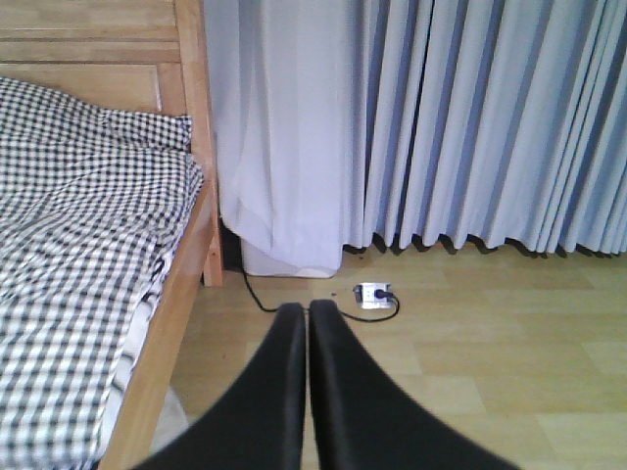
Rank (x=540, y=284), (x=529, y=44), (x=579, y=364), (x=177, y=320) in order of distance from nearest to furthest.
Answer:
1. (x=177, y=320)
2. (x=579, y=364)
3. (x=529, y=44)
4. (x=540, y=284)

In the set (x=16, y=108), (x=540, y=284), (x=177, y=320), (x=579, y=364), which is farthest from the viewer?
(x=540, y=284)

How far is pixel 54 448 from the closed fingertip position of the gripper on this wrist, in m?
0.583

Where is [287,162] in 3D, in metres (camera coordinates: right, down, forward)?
(-0.048, -0.161, 1.487)

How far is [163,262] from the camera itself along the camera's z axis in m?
0.892

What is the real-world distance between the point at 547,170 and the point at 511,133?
0.618ft

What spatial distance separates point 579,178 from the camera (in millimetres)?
1713

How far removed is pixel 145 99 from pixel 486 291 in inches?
48.89

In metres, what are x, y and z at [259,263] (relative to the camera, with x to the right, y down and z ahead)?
(-0.150, 0.169, 1.655)

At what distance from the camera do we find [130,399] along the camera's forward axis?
2.520ft

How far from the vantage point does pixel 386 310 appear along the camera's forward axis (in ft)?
5.107

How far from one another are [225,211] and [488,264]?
3.219 ft

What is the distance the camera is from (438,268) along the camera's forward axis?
5.805 ft

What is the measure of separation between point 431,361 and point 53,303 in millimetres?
1026

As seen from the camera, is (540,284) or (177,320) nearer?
(177,320)

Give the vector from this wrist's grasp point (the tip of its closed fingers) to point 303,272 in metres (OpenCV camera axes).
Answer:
(0.000, 0.171, 1.551)

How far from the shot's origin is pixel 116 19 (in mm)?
1241

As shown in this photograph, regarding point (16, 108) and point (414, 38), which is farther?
point (414, 38)

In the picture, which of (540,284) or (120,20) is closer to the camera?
(120,20)

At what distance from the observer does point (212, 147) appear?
1.422 metres

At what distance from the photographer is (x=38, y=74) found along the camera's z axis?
1292 millimetres

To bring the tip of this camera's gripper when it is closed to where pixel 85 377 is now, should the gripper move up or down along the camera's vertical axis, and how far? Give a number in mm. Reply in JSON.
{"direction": "down", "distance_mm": 178}

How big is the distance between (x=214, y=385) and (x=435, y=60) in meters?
1.135

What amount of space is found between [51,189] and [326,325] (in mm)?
1148

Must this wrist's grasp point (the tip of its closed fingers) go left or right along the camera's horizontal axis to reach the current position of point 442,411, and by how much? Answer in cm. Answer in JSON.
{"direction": "right", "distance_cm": 34.8}

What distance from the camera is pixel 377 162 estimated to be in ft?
5.397

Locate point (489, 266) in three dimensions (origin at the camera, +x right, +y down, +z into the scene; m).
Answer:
(0.679, 0.191, 1.781)
